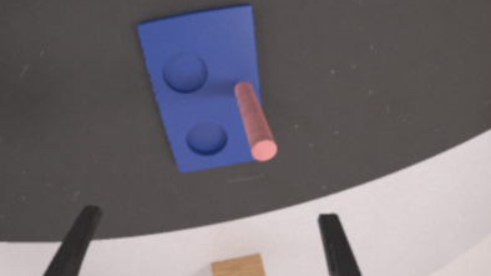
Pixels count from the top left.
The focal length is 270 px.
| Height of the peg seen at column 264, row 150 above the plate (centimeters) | 6.6 |
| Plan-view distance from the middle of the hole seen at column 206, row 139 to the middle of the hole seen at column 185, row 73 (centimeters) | 5.4 |
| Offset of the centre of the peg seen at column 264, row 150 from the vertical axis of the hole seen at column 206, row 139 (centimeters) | 4.7 |
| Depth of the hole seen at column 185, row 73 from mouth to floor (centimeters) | 0.6 |
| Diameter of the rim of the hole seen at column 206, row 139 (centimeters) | 3.1 |
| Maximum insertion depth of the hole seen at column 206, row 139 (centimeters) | 0.7 |
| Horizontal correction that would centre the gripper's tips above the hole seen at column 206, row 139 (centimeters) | 3.5 |
